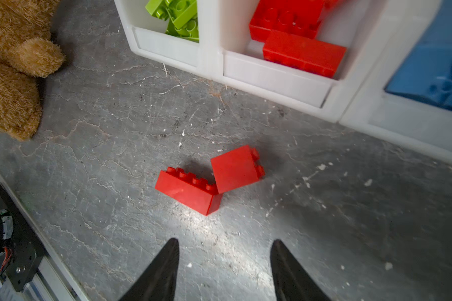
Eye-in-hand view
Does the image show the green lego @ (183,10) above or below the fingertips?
The green lego @ (183,10) appears above the fingertips in the image.
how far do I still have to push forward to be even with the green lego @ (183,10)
Around 6.1 in to go.
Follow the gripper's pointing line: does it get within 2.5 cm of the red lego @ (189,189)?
No.
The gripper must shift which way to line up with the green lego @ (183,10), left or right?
I'm going with left.
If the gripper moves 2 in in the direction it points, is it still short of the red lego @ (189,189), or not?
Yes.
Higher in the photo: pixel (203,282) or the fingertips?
In the photo, the fingertips appear higher than pixel (203,282).
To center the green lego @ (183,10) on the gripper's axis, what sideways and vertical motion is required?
Move the gripper 1.9 in to the left and 5.2 in up.
